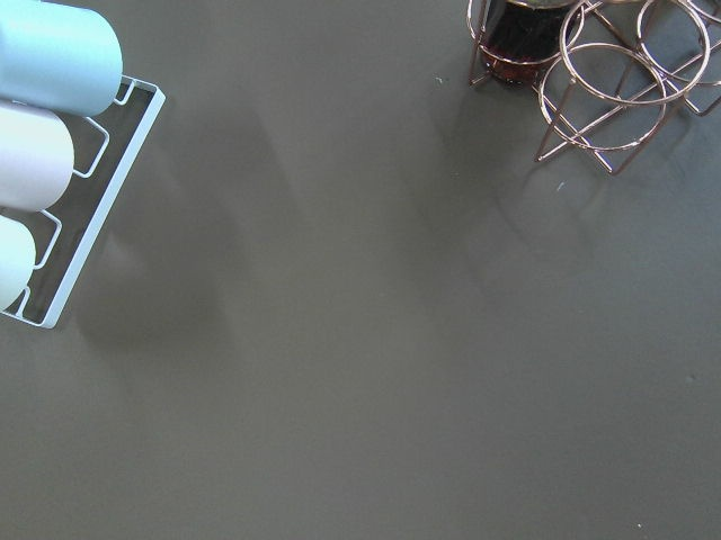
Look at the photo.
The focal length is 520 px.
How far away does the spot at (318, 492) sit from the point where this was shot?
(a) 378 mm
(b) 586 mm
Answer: (a)
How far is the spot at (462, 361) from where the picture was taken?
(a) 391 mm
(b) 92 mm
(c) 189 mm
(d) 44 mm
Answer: (a)
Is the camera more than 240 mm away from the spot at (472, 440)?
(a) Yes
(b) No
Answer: (a)
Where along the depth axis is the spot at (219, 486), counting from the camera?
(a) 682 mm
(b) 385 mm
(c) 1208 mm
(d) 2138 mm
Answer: (b)
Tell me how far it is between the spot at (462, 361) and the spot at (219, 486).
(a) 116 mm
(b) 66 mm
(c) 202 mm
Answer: (c)
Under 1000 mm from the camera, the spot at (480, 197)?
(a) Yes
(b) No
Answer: (a)
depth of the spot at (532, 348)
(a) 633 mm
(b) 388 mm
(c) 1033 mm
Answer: (b)
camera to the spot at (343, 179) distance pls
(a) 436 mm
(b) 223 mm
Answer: (a)
